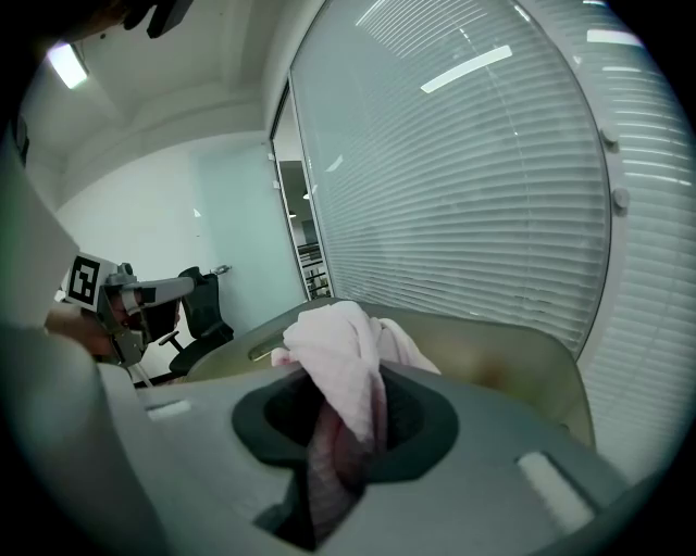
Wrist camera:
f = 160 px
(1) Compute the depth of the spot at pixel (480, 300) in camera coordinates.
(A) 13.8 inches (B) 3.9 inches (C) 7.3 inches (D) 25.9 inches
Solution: A
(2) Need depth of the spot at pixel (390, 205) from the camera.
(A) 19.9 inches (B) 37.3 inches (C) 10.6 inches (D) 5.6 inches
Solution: A
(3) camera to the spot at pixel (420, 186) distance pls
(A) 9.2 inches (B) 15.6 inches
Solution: B
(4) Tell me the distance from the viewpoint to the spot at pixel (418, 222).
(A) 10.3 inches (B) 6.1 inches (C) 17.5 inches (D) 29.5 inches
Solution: C
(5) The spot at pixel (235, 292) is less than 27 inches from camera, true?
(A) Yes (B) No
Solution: B
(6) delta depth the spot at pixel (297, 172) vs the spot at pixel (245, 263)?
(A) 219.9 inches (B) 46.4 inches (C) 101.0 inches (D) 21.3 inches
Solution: D
